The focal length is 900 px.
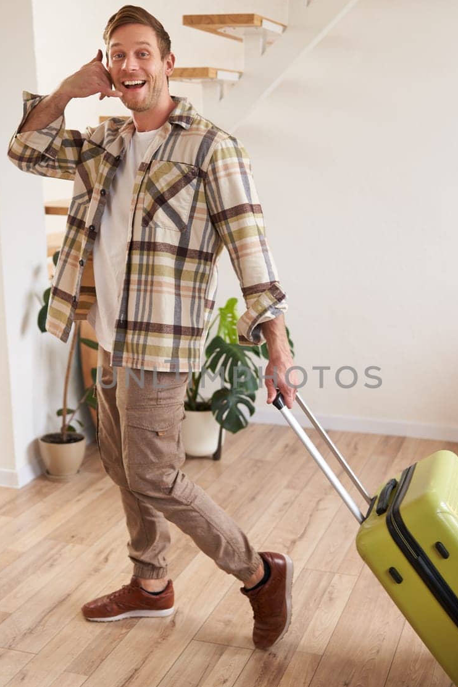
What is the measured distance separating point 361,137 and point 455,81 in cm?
47

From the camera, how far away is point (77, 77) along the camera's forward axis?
230 centimetres

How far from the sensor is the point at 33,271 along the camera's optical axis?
362 centimetres

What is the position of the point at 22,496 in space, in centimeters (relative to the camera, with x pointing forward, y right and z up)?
(354, -82, -61)

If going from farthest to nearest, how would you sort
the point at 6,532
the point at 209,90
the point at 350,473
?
the point at 209,90, the point at 6,532, the point at 350,473

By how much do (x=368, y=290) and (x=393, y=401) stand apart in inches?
21.8

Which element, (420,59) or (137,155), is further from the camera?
(420,59)

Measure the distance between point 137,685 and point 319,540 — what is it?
3.47 ft

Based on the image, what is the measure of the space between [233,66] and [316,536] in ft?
7.39

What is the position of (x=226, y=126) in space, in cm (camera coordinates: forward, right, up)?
(389, -1, 93)

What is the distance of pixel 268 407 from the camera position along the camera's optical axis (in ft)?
14.8

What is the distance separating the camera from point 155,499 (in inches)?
93.0

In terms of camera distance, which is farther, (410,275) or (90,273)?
(410,275)

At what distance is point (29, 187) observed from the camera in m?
3.54

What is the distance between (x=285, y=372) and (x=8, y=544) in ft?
4.70

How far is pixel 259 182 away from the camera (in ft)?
14.0

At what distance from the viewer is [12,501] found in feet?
11.5

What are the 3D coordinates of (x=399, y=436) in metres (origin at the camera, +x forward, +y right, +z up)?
(4.32, 0.82, -0.45)

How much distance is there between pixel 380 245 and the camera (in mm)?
4156

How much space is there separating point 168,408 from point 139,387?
9 centimetres

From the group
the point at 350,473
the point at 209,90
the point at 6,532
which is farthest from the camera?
the point at 209,90

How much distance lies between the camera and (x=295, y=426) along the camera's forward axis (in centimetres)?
220

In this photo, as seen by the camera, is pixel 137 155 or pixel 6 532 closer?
pixel 137 155
